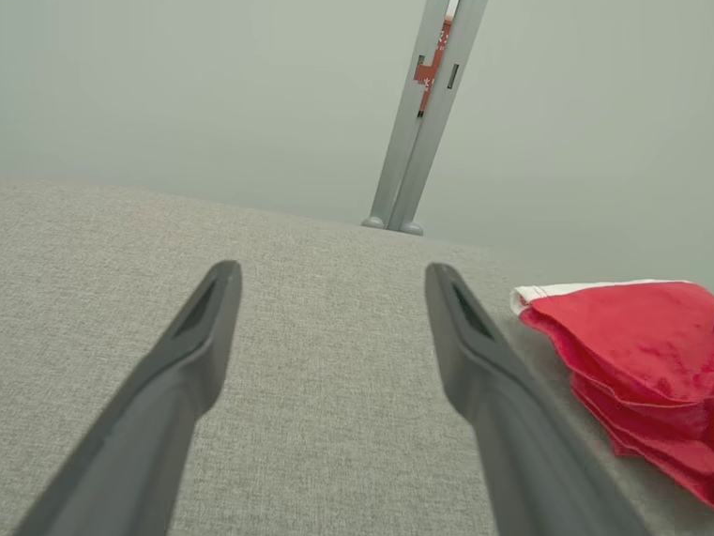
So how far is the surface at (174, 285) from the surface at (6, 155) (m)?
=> 0.604 m.
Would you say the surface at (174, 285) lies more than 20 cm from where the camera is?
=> Yes.
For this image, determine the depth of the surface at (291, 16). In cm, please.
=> 60.9 cm.
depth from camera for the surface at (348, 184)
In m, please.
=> 0.750 m.
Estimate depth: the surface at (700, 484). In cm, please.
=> 23.3 cm.
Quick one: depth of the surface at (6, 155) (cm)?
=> 66.6 cm.
